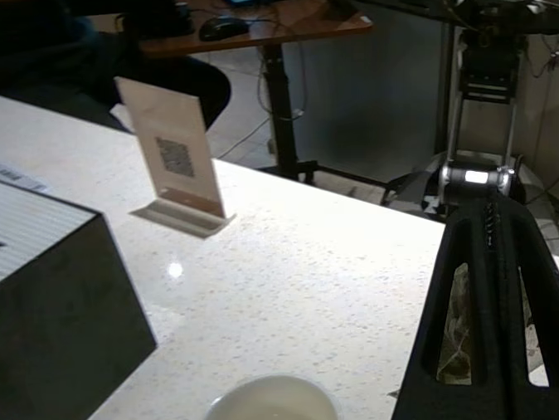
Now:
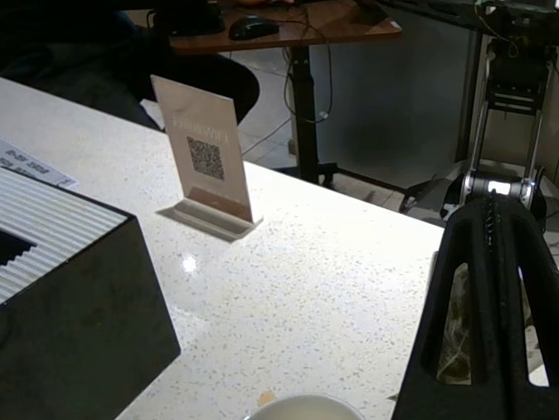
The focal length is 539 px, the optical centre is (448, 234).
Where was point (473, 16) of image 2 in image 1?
[443, 7]
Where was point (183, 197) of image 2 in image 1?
[156, 197]
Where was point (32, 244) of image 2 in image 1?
[0, 244]
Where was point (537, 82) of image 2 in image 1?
[508, 71]
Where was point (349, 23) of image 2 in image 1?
[320, 20]
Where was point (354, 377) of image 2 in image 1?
[328, 361]
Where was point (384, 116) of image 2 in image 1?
[361, 111]
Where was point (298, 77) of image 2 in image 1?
[272, 76]
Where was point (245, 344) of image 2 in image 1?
[220, 336]
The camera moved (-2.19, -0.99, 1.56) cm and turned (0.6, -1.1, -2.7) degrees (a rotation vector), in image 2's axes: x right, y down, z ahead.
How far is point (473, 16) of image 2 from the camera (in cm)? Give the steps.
Same point in image 1: (443, 7)
Lens distortion: small
Without the rotation = (443, 7) rotated by (-0.6, 1.1, 2.7) degrees = (464, 14)
Shift in x = 464 - 473 = -9 px, too small to triangulate
Depth by eye ≈ 133.1 cm
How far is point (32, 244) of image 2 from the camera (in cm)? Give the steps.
Same point in image 1: (0, 244)
Lens distortion: too large to triangulate
Depth by eye ≈ 35.7 cm
